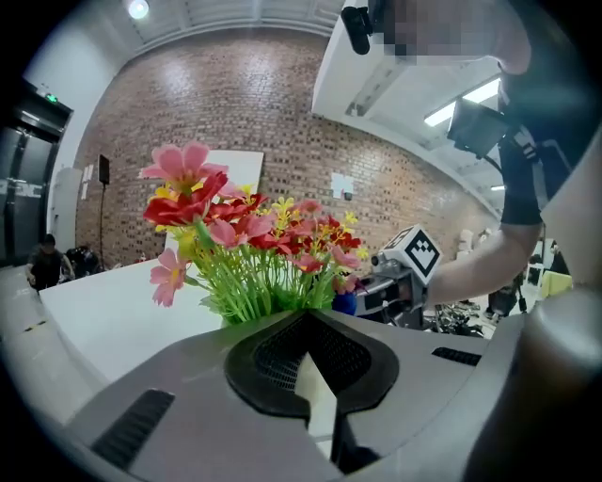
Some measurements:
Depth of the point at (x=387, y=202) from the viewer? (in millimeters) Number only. 1817
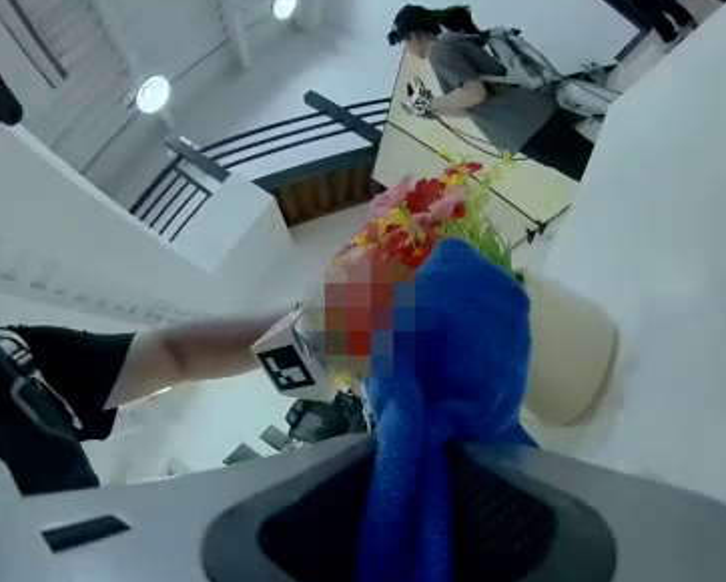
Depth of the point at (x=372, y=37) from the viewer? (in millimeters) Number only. 4875
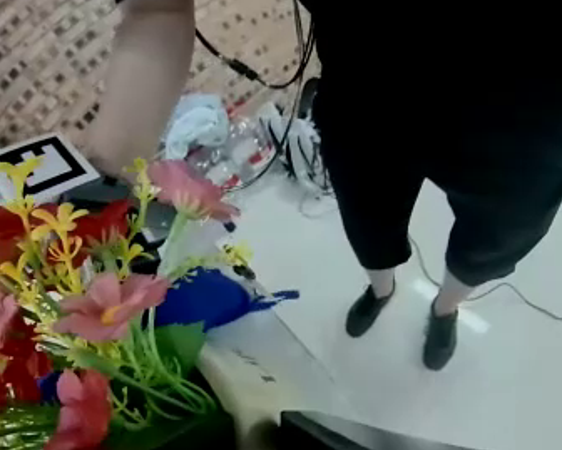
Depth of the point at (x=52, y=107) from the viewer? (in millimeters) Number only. 932
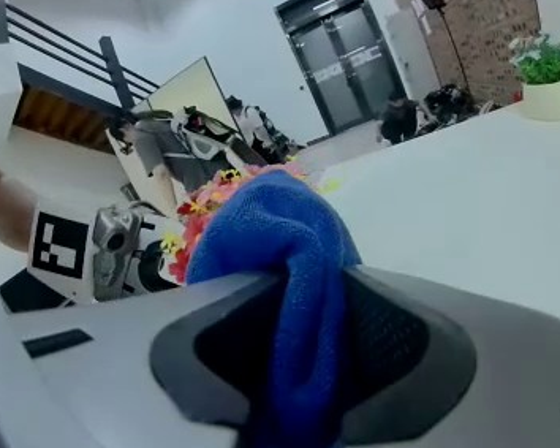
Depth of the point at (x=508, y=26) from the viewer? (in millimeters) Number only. 850
